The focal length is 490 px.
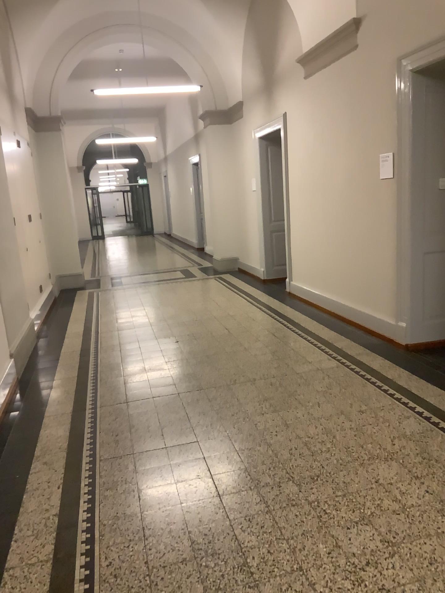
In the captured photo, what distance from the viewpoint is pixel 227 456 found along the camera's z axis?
2.88 meters

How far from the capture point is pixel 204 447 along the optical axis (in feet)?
9.86

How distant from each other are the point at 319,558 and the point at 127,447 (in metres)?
1.43

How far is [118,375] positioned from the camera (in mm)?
4305

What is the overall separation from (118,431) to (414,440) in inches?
73.5

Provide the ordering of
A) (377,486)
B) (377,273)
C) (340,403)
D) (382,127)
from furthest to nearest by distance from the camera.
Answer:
1. (377,273)
2. (382,127)
3. (340,403)
4. (377,486)

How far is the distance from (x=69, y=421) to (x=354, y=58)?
13.5ft

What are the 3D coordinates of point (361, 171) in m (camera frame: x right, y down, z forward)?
(1.37, -1.16, 4.82)

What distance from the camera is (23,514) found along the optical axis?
2482mm

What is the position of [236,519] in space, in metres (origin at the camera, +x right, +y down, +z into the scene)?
(0.07, 1.08, 2.33)

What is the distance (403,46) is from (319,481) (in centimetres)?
351

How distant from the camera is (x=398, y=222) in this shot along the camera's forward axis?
14.0ft

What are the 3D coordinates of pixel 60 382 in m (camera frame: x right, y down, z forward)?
(-1.38, 0.79, 4.23)

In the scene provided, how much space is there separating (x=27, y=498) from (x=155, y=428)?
0.91 m

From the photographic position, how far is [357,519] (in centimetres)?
226

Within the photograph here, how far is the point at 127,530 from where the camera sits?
230 cm

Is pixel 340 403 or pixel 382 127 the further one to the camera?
pixel 382 127

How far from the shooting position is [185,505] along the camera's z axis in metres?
2.45

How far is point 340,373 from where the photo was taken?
402 cm

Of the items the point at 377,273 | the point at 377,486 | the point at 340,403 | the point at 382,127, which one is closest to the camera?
the point at 377,486

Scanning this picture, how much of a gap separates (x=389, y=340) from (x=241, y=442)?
2.27 meters
